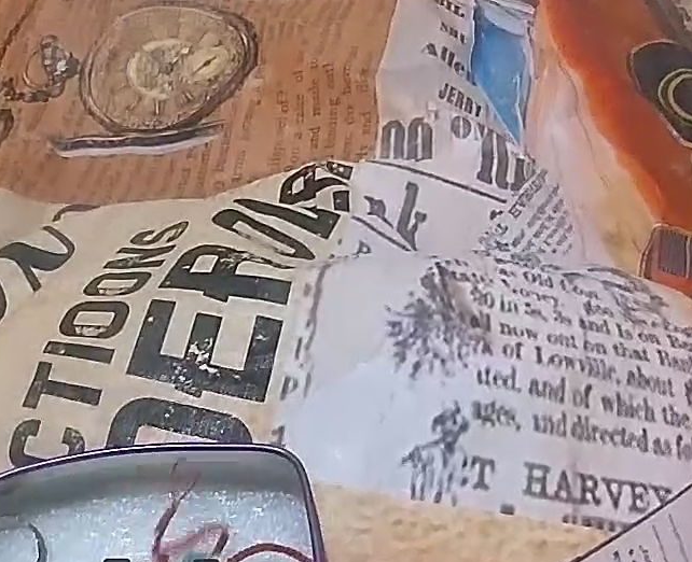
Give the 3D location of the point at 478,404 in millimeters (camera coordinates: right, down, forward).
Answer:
(38, 33, 184)

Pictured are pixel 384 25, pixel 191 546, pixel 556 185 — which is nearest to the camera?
pixel 191 546

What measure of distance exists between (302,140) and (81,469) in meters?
0.281

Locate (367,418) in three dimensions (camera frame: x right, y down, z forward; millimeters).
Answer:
(6, 37, 179)

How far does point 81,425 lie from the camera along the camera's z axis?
0.173 metres

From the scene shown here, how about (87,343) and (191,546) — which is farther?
(87,343)

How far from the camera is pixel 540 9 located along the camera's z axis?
21.60 inches

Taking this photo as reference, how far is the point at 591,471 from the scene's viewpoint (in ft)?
0.570

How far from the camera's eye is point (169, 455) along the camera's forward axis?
0.143m

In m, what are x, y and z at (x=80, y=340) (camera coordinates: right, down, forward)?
(-0.080, 0.017, 0.189)

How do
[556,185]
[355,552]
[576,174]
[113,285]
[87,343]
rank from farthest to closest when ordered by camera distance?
[576,174], [556,185], [113,285], [87,343], [355,552]

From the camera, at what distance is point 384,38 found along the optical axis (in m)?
0.437

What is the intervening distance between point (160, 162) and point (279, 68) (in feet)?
0.340

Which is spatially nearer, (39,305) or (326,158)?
(39,305)

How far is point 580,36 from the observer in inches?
20.55

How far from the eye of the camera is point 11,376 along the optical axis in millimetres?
181

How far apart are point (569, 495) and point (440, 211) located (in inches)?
7.18

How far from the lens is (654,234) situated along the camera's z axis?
40.4 cm

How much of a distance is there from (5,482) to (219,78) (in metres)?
0.359

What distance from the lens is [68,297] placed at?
206 mm

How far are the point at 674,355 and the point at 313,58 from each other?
30.5 cm

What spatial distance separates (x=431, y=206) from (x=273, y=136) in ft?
0.387
